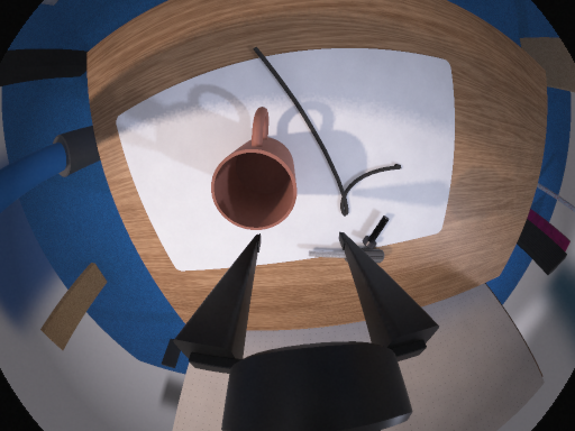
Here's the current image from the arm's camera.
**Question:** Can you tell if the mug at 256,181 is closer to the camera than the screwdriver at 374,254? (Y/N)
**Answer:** Y

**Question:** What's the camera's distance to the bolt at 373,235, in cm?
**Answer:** around 29.0cm

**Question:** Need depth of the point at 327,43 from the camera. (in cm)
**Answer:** around 18.0cm

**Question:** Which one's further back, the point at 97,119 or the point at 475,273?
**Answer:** the point at 475,273

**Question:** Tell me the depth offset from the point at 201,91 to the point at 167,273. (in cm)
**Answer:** around 15.3cm

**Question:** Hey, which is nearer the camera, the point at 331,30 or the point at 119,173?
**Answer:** the point at 331,30

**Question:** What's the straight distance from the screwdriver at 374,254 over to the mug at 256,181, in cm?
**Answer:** around 21.5cm

